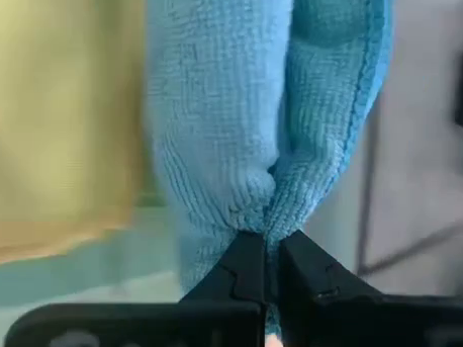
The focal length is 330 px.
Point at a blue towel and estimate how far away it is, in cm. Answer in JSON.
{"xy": [267, 62], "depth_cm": 9.2}
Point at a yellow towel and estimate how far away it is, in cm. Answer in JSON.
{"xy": [24, 61], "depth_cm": 10.6}
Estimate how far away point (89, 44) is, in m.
0.116
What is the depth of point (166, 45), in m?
0.100
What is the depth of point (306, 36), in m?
0.108
